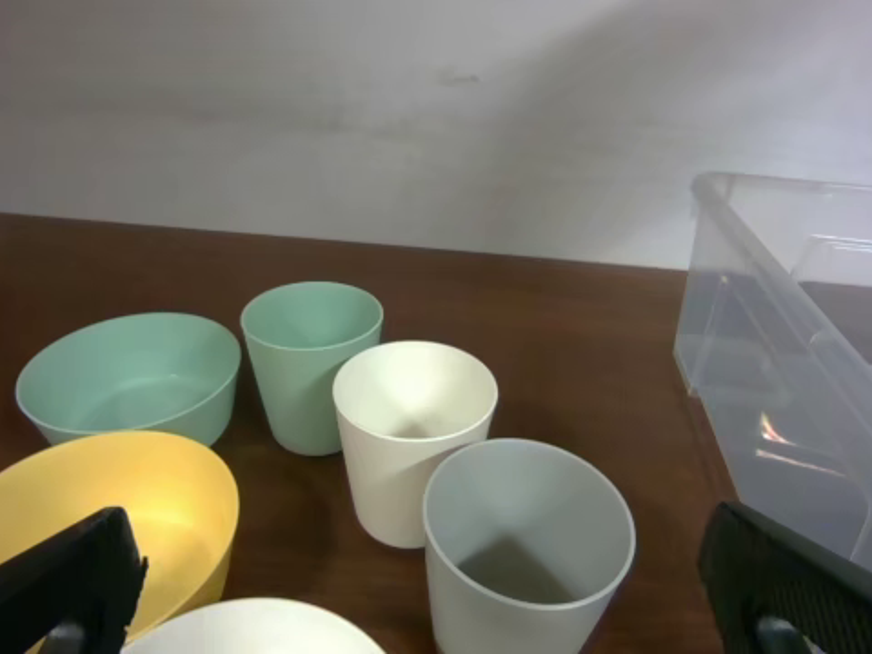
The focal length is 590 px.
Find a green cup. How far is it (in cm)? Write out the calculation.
Position in the image: (309, 324)
Endpoints: (312, 282), (312, 455)
Apparent size = 455 − 282 = 173 px
Real size ≈ 10.4 cm
Depth = focal length × real size / apparent size = 590 × 10.4 / 173 = 35.5 cm
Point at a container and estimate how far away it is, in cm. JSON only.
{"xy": [811, 356], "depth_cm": 22.5}
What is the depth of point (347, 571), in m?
0.286
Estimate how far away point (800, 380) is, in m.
0.241
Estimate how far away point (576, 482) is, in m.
0.240
